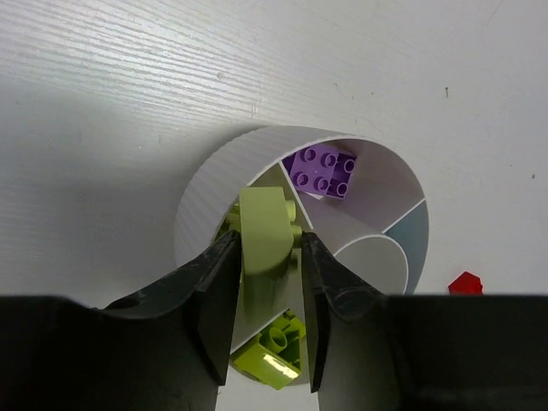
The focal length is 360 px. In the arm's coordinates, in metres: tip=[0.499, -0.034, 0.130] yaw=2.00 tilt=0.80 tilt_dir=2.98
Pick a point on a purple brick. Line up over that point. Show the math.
Purple brick: pixel (319, 169)
Going straight down, the gripper lands at: (270, 239)
Offset right in the image ≈ 0.067 m
Offset up in the image ≈ 0.015 m
Image right, in the arm's axes = (cos(yaw), sin(yaw)) = (cos(2.00), sin(2.00)) = (-0.416, 0.909)
Image up, in the arm's axes = (-sin(yaw), cos(yaw)) = (-0.909, -0.416)
Move = offset right × image right + offset up × image up = 0.067 × (-0.416, 0.909) + 0.015 × (-0.909, -0.416) = (-0.042, 0.055) m
New position = tip + move = (0.499, -0.034) + (-0.042, 0.055) = (0.457, 0.021) m
Distance to move = √((-0.042)² + 0.055²) = 0.069 m
Lined up before moving (within 0.02 m)? 0.069 ≥ 0.02, so no
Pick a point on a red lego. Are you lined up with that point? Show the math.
Red lego: pixel (468, 284)
Going straight down, the gripper lands at: (270, 239)
Offset right in the image ≈ 0.303 m
Offset up in the image ≈ -0.144 m
Image right, in the arm's axes = (cos(yaw), sin(yaw)) = (cos(2.00), sin(2.00)) = (-0.416, 0.909)
Image up, in the arm's axes = (-sin(yaw), cos(yaw)) = (-0.909, -0.416)
Move = offset right × image right + offset up × image up = 0.303 × (-0.416, 0.909) + (-0.144) × (-0.909, -0.416) = (0.005, 0.335) m
New position = tip + move = (0.499, -0.034) + (0.005, 0.335) = (0.504, 0.301) m
Distance to move = √(0.005² + 0.335²) = 0.335 m
Lined up (within 0.02 m)? 0.335 ≥ 0.02, so no
